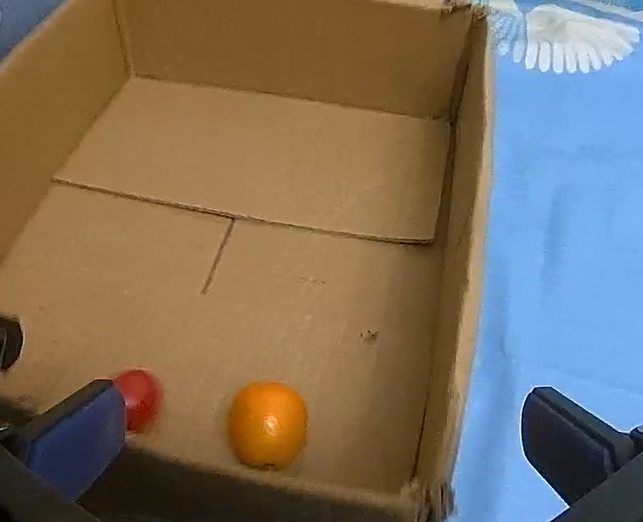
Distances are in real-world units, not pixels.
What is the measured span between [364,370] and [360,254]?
81 millimetres

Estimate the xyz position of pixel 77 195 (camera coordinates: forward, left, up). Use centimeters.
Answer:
(42.4, 16.8, 4.4)

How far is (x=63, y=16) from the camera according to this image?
398 millimetres

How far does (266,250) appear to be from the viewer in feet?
1.305

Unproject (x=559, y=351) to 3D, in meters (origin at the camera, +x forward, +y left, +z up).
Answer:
(0.376, -0.145, -0.056)

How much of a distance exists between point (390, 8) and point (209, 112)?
0.521ft

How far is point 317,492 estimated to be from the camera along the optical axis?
19.4 cm

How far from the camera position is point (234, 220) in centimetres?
41.4

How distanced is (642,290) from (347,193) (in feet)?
0.702

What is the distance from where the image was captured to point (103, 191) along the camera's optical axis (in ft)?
1.398

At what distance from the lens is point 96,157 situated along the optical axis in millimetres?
446

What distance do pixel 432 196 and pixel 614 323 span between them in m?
0.147

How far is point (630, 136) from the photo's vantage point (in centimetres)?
51.2

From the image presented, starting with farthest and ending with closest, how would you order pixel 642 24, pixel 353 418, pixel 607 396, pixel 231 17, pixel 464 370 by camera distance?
pixel 642 24
pixel 231 17
pixel 607 396
pixel 353 418
pixel 464 370

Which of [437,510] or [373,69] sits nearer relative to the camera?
[437,510]

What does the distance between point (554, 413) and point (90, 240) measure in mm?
342

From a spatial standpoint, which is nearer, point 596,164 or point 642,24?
point 596,164

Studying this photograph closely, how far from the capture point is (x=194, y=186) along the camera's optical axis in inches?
16.97

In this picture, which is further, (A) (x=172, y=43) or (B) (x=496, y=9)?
(B) (x=496, y=9)

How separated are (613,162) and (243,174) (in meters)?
0.297

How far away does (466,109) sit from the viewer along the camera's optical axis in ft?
1.336

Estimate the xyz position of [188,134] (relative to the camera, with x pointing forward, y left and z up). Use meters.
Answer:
(0.465, 0.098, 0.093)

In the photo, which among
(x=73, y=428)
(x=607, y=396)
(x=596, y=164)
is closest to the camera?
(x=73, y=428)
